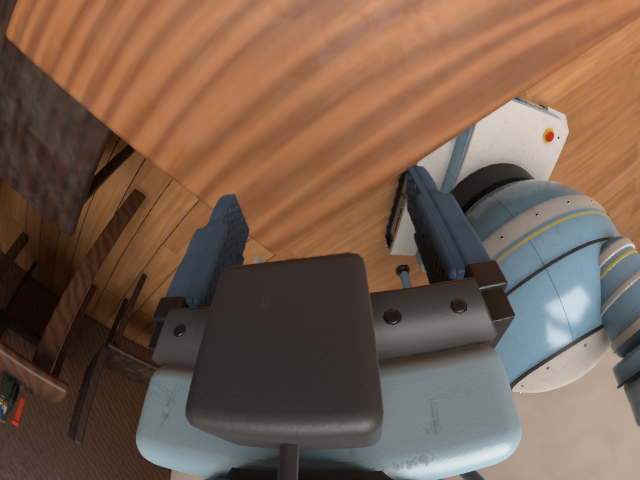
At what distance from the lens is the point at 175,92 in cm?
29.3

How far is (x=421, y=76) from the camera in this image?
29.1cm

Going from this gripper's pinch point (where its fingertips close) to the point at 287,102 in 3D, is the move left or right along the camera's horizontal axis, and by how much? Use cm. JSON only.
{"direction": "left", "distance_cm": 4.1}

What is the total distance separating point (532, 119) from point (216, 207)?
0.817m

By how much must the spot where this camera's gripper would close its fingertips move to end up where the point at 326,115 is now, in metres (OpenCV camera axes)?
(0.007, -0.132, 0.172)

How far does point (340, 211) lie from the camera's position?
433 mm

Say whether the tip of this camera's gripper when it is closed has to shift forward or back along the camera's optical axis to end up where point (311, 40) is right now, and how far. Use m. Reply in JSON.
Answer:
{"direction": "forward", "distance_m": 0.108}

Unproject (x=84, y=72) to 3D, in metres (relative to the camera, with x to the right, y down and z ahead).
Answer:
(-0.328, -0.233, 0.247)

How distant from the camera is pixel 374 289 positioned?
4.450 feet

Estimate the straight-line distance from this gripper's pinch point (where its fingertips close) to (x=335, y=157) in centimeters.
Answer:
23.1

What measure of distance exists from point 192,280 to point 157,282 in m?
1.456

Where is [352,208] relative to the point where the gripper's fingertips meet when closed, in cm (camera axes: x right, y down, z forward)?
(11.7, -9.3, 86.9)

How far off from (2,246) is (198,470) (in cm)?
248.9

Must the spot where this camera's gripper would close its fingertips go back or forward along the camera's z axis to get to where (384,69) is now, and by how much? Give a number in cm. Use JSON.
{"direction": "forward", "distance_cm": 13.1}

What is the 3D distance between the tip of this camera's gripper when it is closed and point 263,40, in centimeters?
23.8

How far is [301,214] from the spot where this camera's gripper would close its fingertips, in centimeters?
27.9

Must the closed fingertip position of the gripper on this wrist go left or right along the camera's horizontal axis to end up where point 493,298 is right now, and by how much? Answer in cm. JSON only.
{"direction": "right", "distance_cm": 5.2}

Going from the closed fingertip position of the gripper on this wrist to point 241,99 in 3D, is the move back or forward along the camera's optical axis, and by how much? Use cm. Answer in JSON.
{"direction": "forward", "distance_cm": 15.3}

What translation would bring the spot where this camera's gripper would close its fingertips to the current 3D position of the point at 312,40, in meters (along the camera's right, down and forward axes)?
(-0.010, -0.202, 0.108)

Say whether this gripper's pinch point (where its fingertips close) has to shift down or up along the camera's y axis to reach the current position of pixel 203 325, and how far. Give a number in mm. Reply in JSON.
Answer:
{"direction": "down", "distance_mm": 47}
